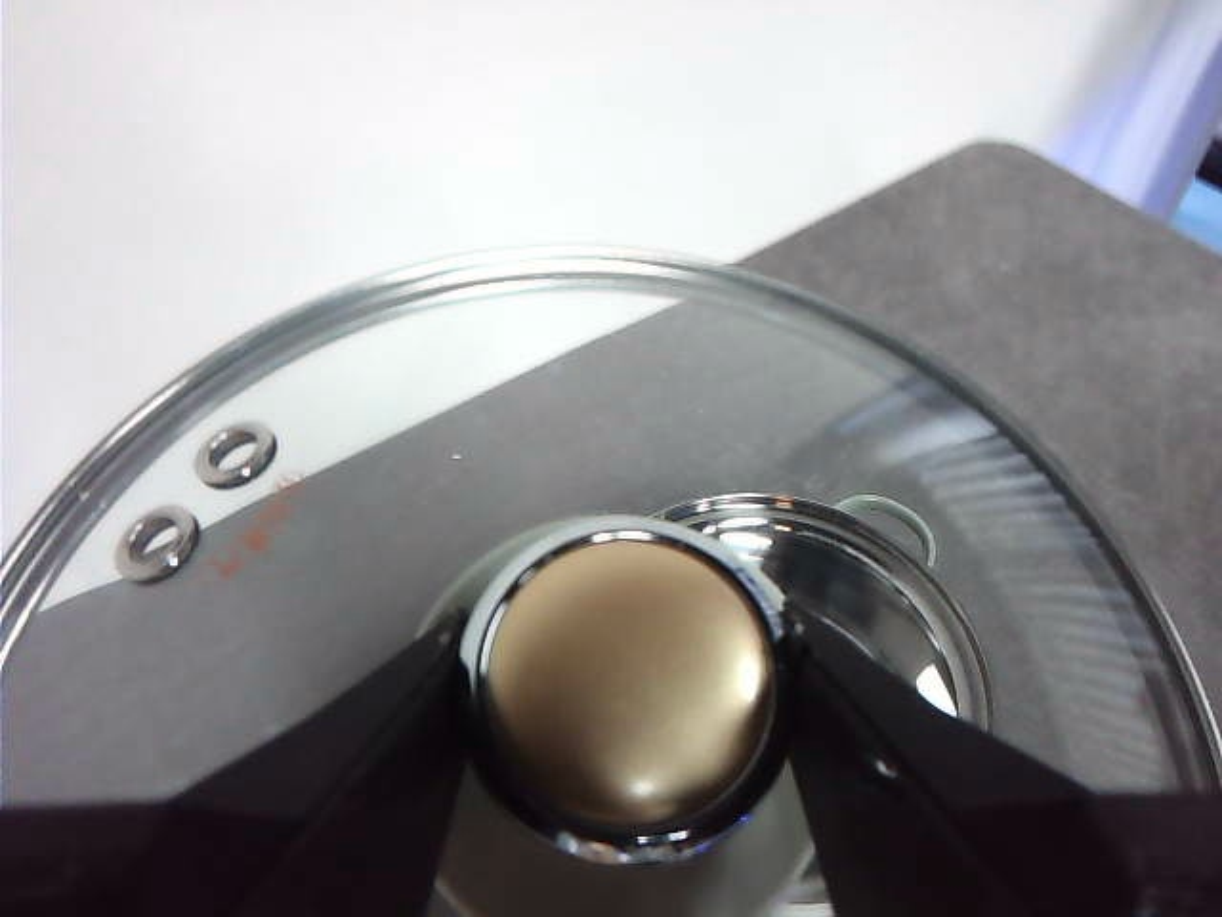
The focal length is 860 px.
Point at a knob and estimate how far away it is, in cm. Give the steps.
Position in the image: (627, 700)
Edges: (624, 516), (624, 864)
Size in the image = 864 - 516 = 348 px
Actual size ≈ 4.2 cm
Distance = focal length · actual size / size in the image = 860 · 4.2 / 348 = 10.4 cm
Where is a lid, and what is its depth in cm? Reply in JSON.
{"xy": [342, 383], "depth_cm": 70.9}
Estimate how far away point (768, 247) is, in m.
0.900
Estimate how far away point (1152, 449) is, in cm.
71.6
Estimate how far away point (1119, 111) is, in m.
1.156
